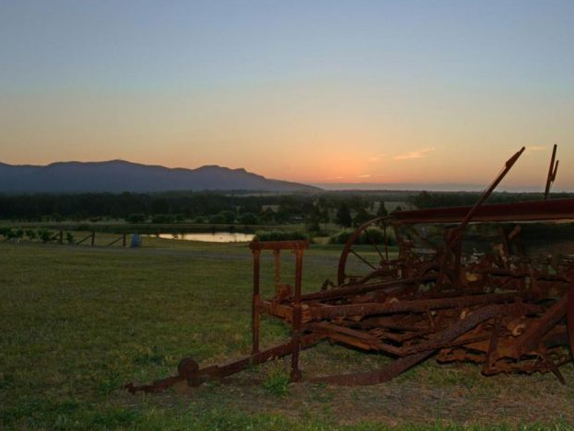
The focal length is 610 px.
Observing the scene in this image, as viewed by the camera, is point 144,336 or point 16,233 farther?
point 16,233

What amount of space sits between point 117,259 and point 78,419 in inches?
880

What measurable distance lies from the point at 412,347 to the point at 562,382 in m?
1.69

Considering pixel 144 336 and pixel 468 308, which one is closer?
pixel 468 308

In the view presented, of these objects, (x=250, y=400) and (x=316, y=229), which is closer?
(x=250, y=400)

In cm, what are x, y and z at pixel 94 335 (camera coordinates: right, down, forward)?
(-304, 190, 960)

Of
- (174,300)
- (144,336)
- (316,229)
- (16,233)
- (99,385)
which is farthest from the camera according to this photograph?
(316,229)

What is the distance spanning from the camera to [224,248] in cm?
3931

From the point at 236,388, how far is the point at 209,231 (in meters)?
60.4

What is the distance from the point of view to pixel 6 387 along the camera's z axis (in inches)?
264

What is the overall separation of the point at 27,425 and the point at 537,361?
15.8ft

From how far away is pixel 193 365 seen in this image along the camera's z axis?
6358 mm

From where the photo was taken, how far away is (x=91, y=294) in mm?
14553

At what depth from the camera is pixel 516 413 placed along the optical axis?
5.56 meters

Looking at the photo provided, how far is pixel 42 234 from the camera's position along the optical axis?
4158cm

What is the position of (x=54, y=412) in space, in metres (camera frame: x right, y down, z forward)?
(-2.17, 1.83, 5.69)

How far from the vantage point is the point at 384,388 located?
6.43 metres

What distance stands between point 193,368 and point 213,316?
5195 mm

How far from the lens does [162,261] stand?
88.2 feet

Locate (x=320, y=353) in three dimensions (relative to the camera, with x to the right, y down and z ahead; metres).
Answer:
(0.46, 1.87, 8.28)

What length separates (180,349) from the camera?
28.4ft

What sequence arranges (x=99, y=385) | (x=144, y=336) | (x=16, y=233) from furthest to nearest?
(x=16, y=233) → (x=144, y=336) → (x=99, y=385)

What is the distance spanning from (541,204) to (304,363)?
3.41 metres
